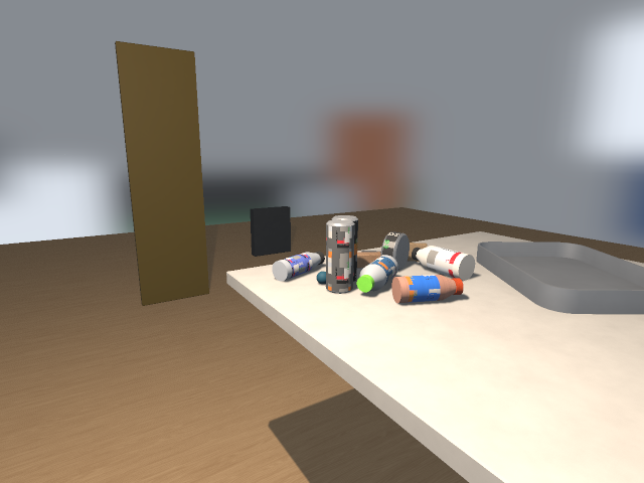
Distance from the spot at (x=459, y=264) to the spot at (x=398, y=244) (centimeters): 13.2
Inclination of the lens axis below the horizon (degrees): 13
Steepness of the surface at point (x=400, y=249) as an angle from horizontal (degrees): 89
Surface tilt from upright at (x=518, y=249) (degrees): 0
